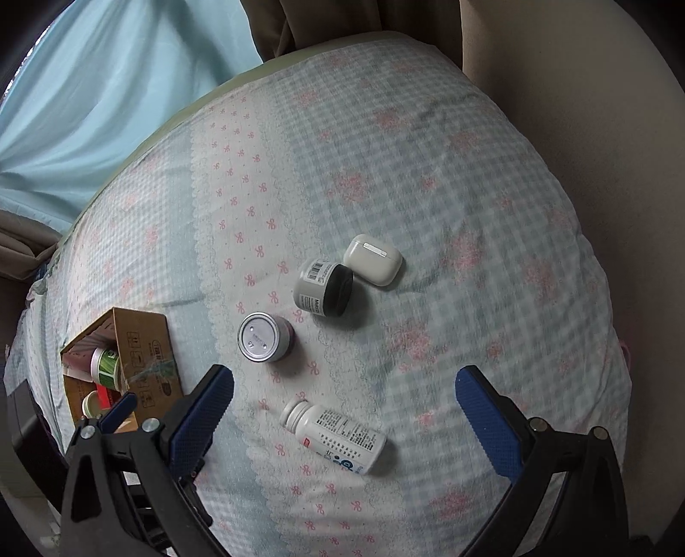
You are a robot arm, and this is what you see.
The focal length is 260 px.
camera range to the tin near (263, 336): 10.1 inches.
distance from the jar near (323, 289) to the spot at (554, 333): 10.1 inches.
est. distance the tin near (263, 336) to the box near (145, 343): 7.3 inches.
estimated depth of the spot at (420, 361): 10.0 inches.
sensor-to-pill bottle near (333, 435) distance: 8.7 inches.
